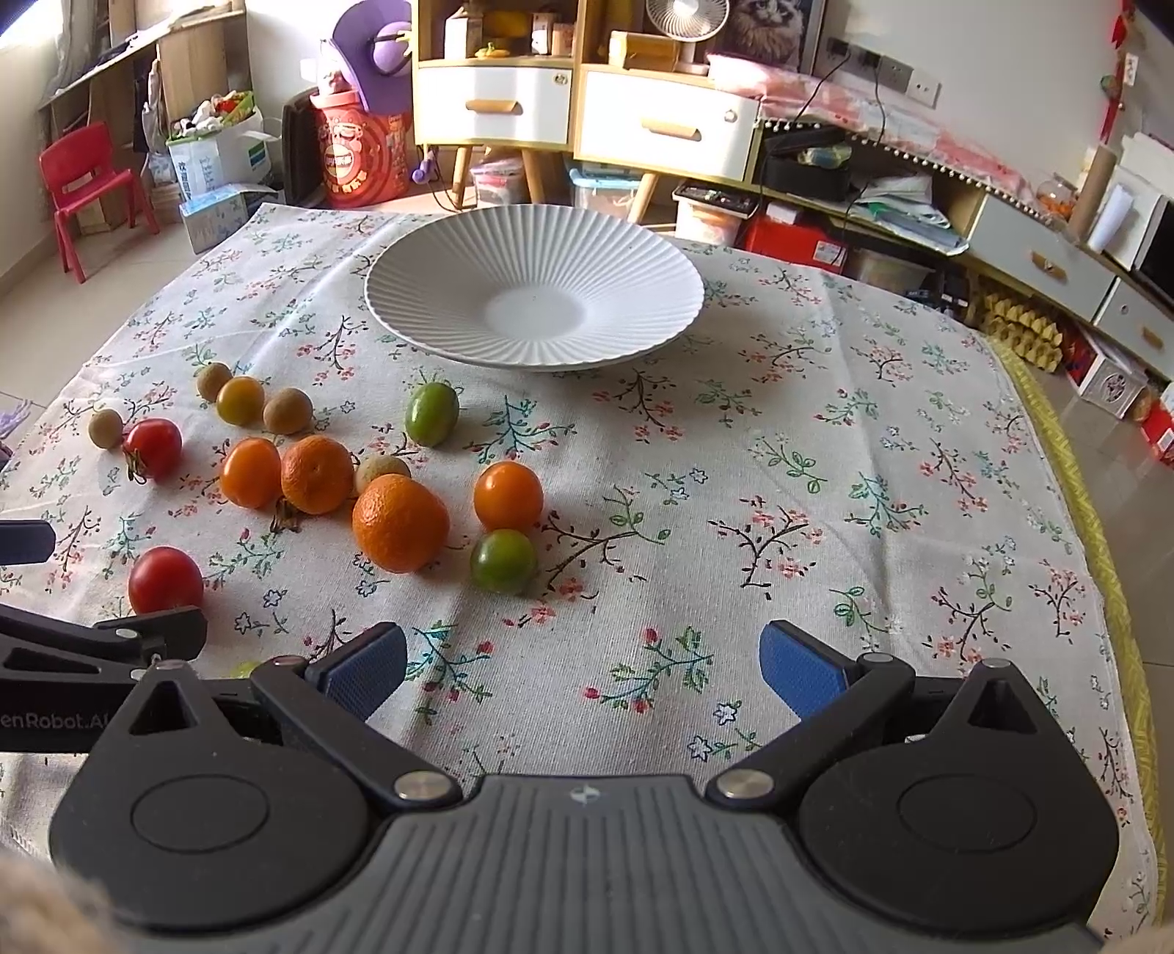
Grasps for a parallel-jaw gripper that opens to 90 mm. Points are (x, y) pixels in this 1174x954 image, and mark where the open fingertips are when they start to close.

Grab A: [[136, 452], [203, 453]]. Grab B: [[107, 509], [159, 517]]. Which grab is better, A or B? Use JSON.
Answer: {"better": "A", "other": "misses"}

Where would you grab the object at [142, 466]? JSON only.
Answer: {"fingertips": [[125, 468], [200, 456]]}

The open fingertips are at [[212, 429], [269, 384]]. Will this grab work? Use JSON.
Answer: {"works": true}

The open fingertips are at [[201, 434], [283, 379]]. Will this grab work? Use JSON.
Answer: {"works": true}

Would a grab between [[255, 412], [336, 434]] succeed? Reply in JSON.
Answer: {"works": false, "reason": "blocked"}

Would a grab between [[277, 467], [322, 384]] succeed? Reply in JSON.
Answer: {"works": false, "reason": "blocked"}

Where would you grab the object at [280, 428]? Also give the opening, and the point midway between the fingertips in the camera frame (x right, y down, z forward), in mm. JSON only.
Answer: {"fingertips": [[257, 433], [328, 408]], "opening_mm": 44, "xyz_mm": [-160, -43, 269]}

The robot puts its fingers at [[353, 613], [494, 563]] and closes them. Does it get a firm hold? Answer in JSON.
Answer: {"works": false, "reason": "slips"}

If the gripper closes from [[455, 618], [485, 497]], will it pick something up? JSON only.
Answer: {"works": false, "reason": "slips"}

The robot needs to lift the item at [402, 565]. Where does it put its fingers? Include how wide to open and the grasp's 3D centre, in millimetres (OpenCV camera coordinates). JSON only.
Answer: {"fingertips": [[340, 567], [473, 519]], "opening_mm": 61, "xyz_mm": [-73, 19, 220]}

